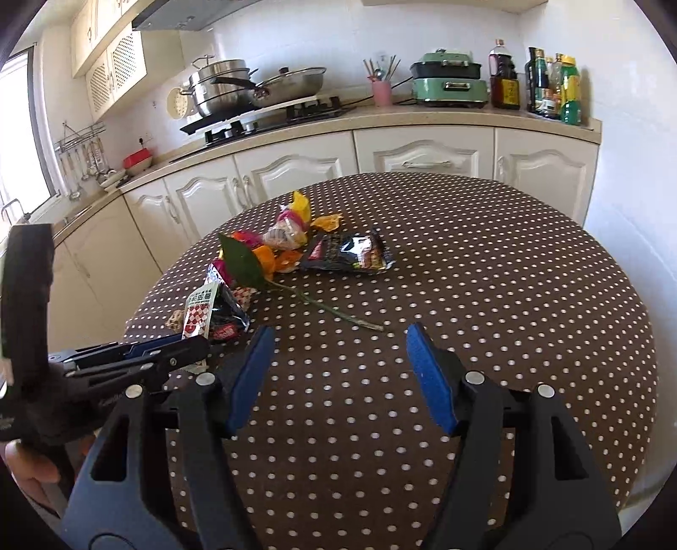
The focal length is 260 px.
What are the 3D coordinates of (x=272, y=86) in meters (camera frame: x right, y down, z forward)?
(-0.239, -0.613, 0.746)

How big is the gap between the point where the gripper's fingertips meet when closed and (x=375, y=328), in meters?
0.06

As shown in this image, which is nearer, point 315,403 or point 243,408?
point 243,408

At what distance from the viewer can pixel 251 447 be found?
0.12 meters

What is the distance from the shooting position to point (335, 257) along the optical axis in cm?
24.4

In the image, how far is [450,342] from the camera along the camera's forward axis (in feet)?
0.52

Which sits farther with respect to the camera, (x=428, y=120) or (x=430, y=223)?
(x=428, y=120)

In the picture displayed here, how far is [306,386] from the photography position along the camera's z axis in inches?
5.94

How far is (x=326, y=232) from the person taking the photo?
0.28m

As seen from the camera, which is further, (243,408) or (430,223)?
(430,223)

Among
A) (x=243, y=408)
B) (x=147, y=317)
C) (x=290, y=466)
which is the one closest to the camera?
(x=243, y=408)

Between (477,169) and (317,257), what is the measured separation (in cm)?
62.2

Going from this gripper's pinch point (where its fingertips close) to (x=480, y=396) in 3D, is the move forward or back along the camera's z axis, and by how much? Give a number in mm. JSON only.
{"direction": "back", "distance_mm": 66}

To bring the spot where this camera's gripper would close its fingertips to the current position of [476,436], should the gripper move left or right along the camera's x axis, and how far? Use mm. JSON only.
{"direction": "right", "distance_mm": 33}

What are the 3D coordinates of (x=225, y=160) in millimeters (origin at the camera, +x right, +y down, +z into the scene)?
(-393, -343, 786)

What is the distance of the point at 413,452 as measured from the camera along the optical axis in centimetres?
10.5

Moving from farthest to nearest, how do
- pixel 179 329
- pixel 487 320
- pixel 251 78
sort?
pixel 251 78
pixel 179 329
pixel 487 320

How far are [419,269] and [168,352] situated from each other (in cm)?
20.6

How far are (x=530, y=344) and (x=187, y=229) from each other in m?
1.22

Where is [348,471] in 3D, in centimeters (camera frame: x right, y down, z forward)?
(0.4, 10.8, 10.2)

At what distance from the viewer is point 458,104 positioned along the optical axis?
2.124 feet

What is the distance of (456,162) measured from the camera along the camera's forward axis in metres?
0.65

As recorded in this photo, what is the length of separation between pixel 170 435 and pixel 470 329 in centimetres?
22.3

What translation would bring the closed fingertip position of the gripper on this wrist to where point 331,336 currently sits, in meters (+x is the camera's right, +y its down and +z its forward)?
(-0.008, 0.018, 0.053)

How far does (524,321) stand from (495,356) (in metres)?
0.04

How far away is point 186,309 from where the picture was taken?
19.3 cm

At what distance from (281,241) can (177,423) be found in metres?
0.22
